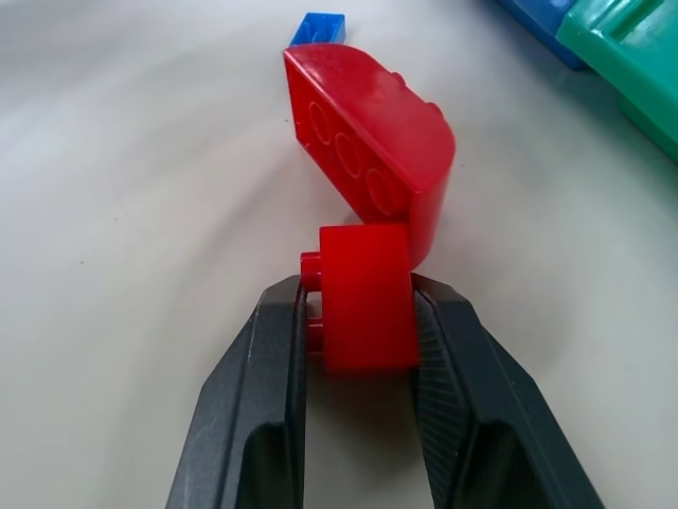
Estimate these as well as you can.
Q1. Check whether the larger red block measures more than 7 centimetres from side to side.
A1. Nope

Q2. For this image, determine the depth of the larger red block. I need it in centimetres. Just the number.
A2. 9.6

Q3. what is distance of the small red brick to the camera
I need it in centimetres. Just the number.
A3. 8.3

